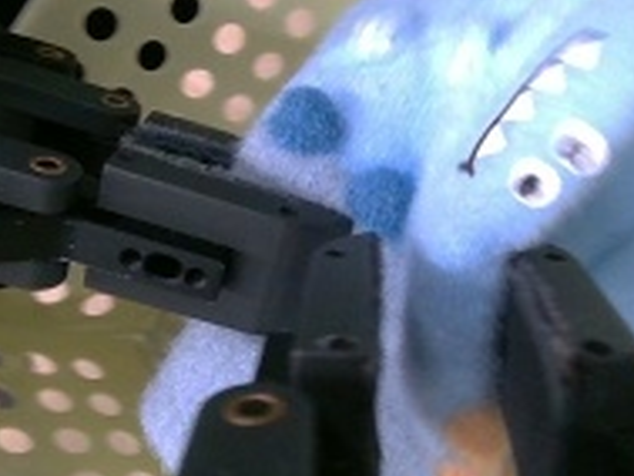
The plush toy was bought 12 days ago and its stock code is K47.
### Who's farther from the camera here, point [571, 440] or point [420, 400]? Use a full sentence.
Comparing point [571, 440] with point [420, 400], the object at greater depth is point [420, 400].

### Please report the distance between the lens and point [545, 139]. Use a full sentence.
The distance between the lens and point [545, 139] is 3 inches.

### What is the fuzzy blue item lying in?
It is lying in a pale container with round holes.

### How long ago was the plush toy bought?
12 days ago

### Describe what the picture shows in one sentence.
Black robotic grippers are at a light blue plush toy with a toothy cartoon face, inside a pale perforated basket.

### Please report the distance between the lens and the toy located at [494, 155]. Use a full sentence.
Judging by eye, the toy located at [494, 155] is 3 inches from the camera.

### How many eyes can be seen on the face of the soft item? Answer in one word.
Two

